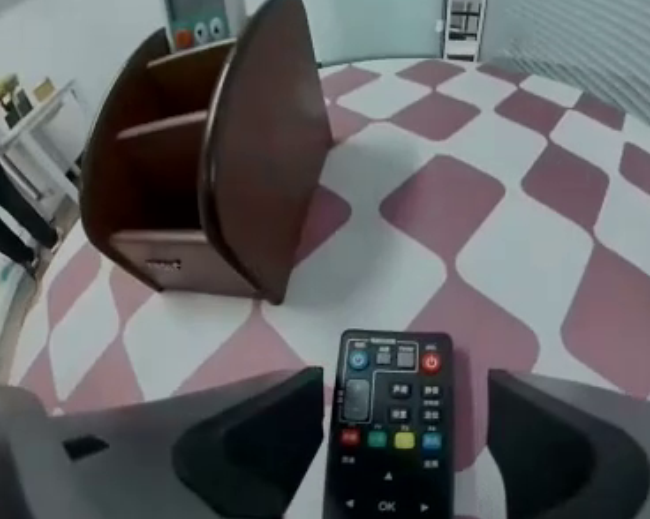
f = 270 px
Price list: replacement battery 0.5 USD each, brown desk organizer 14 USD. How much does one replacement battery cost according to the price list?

0.5 USD

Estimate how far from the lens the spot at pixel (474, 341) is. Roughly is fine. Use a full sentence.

The camera sees the spot at pixel (474, 341) at a depth of 12 cm.

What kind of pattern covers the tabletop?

It has a repeating pattern of rounded diamond-like shapes in dusty pink and white.

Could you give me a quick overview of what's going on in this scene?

A black remote sits between two dark gripper jaws, above a pink and white patterned surface. Behind it stands a dark brown organizer with open compartments and a small drawer. In the background there are pale walls and a white stand on the left with some items on it.

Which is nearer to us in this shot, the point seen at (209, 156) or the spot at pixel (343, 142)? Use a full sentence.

In the depth comparison of the point seen at (209, 156) and the spot at pixel (343, 142), the closer one is the point seen at (209, 156).

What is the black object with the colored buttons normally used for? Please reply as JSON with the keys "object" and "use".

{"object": "remote control", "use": "operating a TV or set-top box from a distance"}

